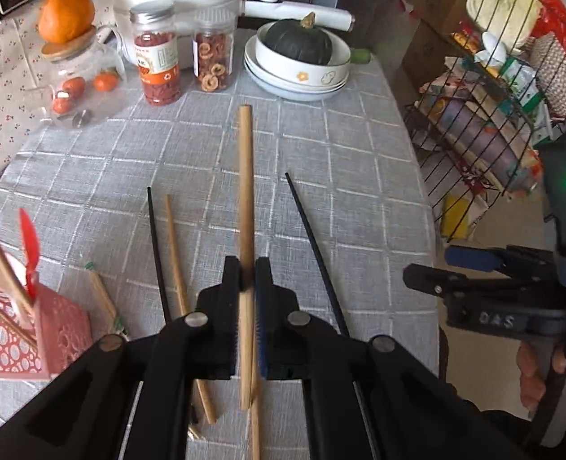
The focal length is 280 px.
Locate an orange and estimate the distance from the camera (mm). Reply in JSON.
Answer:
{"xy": [66, 17], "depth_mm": 167}

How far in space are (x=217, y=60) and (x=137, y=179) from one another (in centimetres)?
19.9

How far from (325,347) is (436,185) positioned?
0.590m

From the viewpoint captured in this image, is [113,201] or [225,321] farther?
[113,201]

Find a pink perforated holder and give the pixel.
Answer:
(12, 336)

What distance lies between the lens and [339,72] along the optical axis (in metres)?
0.345

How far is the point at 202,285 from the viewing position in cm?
25.2

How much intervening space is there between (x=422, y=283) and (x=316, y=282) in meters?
0.120

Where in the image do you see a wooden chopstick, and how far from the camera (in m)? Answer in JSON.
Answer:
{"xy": [245, 183], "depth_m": 0.122}

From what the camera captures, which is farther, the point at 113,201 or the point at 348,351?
the point at 113,201

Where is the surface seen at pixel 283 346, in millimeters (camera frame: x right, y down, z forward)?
(1, 35, 77)

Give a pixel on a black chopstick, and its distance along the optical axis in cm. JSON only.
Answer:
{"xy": [157, 255], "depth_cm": 25.2}

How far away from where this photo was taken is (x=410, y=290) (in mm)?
291

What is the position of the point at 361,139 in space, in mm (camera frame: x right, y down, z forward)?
(119, -128, 378)

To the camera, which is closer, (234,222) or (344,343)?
(344,343)

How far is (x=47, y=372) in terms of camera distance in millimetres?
107

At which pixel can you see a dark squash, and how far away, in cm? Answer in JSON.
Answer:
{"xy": [297, 44], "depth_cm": 30.8}

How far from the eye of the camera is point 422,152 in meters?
0.561

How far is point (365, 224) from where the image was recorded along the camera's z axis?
1.044 feet

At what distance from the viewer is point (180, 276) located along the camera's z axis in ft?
0.817

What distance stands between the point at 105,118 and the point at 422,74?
1131mm

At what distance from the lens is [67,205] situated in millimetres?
248

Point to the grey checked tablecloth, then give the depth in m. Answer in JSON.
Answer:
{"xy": [348, 192], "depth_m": 0.333}
